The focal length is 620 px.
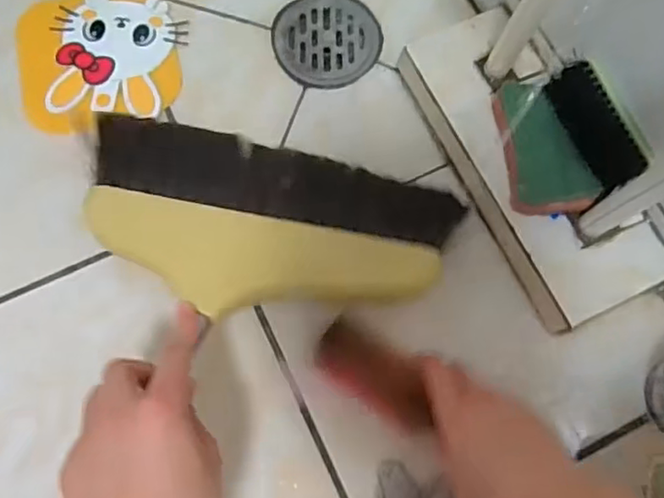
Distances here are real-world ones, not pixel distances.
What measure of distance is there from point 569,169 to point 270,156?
9.17 inches

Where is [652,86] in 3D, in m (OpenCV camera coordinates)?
(0.227, -0.115, 0.433)

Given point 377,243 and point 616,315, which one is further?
point 616,315

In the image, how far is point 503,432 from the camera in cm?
40.7

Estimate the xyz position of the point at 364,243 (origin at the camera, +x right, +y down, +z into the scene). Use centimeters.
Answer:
(2.5, -0.4, 46.5)

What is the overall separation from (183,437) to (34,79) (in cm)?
38.5

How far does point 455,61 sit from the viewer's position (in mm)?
534

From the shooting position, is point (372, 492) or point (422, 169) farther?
point (422, 169)

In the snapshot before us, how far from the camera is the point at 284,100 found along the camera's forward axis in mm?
562

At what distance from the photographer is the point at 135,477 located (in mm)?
315

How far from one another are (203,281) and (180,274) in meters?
0.017

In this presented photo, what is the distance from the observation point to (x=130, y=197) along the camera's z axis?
0.430 m

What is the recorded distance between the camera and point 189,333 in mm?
384

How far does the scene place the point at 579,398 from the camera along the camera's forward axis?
55.2cm

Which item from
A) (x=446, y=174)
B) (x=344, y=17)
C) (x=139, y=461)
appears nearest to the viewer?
(x=139, y=461)

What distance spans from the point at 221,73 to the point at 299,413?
0.311m

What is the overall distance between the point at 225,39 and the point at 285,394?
0.330 metres

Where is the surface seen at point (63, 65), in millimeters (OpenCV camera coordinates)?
(-244, -167, 550)

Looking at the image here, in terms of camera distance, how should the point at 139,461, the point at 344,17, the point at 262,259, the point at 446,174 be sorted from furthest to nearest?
the point at 344,17 → the point at 446,174 → the point at 262,259 → the point at 139,461

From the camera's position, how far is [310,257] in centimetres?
45.7

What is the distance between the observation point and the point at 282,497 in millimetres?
481

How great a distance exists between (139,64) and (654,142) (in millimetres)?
435

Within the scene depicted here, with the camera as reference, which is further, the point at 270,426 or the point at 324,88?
the point at 324,88
